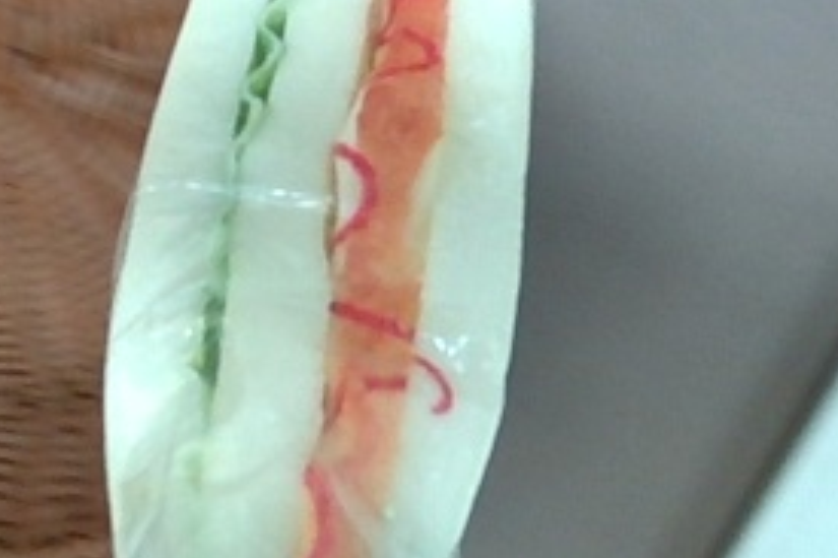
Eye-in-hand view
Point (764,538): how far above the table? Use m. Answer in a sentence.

It's 0.000 meters up.

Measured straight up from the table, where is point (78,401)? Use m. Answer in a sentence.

It's 0.015 meters up.

